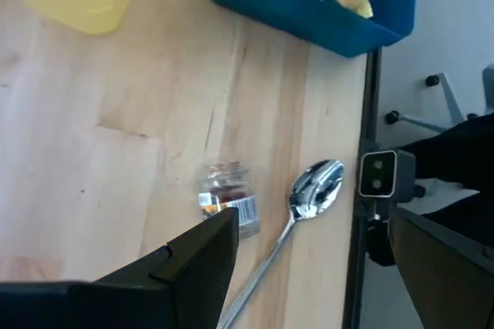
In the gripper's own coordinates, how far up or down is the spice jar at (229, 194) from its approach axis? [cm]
down: 3.4 cm
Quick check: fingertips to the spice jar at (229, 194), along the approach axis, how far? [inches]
3.7 in
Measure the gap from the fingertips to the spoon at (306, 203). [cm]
15.3 cm
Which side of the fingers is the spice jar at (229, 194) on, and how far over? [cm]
left: 5.3 cm
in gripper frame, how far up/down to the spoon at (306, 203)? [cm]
down: 6.4 cm
